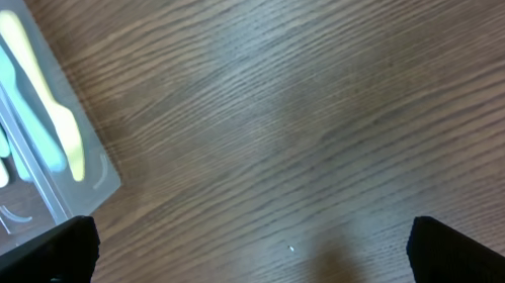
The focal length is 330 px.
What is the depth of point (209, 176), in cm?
31.5
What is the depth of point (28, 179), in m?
0.342
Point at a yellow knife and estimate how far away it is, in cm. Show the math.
Location: (6, 21)
Edges: (4, 10), (84, 169)
Apparent size = sqrt((84 - 4)**2 + (169 - 10)**2) = 178 px
Physical size ~ 16.8 cm
Depth = focal length * physical size / apparent size = 330 * 16.8 / 178 = 31.1 cm
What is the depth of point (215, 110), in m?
0.302
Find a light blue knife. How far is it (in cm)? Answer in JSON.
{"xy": [47, 148], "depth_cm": 32.6}
